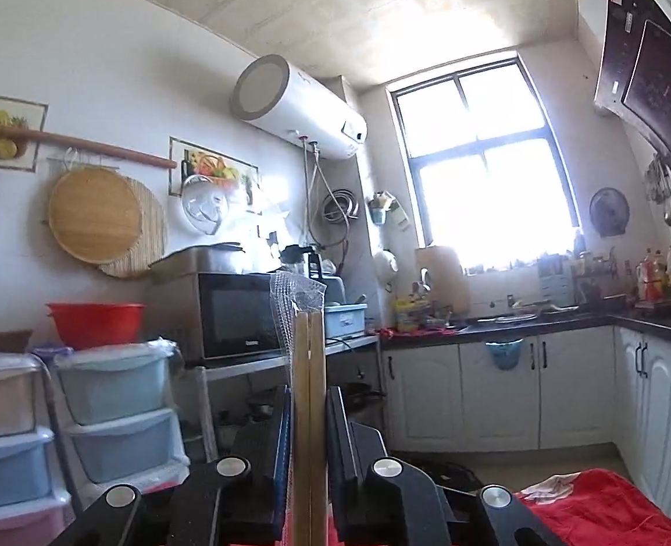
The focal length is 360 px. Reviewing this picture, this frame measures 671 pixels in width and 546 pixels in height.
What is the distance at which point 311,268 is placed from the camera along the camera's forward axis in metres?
1.55

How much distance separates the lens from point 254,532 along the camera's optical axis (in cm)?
5.8

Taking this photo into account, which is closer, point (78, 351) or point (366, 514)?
point (366, 514)

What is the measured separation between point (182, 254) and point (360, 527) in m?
1.13

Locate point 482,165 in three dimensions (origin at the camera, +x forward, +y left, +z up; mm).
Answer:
(2338, -1056, 785)

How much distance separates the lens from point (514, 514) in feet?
0.19

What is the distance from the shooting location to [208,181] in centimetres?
151.9

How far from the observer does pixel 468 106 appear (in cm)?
242.2

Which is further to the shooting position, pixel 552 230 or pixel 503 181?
pixel 503 181

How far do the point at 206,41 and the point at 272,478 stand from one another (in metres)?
2.31

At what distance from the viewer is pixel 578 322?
4.600 ft

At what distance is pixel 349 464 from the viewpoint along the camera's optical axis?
0.253 feet

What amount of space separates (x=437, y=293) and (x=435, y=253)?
0.889 feet

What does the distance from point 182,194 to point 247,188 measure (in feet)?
1.47

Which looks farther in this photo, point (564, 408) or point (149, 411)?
point (564, 408)

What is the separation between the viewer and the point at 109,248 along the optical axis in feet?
3.44

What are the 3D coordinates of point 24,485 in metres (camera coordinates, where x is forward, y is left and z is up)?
(0.450, 0.686, -0.450)

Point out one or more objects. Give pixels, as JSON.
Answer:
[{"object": "red cloth", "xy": [631, 538]}]
